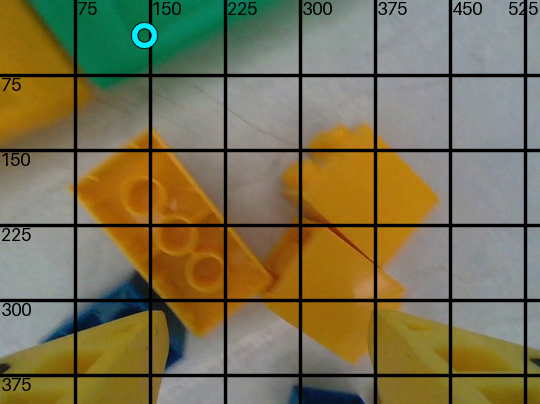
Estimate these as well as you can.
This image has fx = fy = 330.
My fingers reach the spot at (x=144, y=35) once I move 1.3 inches to the left, 2.9 inches up and 1.2 inches forward.
